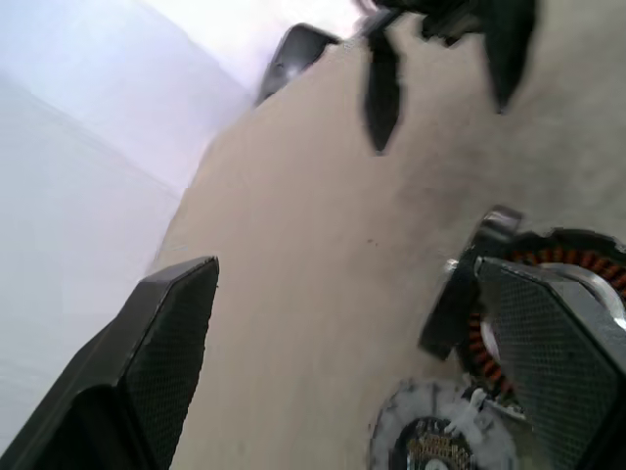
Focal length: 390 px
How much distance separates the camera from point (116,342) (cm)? 6 cm
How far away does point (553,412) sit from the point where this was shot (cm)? 7 cm
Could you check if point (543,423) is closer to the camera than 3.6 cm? Nope
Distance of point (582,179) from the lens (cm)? 22 cm
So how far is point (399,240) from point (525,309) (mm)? 221 mm
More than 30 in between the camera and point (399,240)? Nope
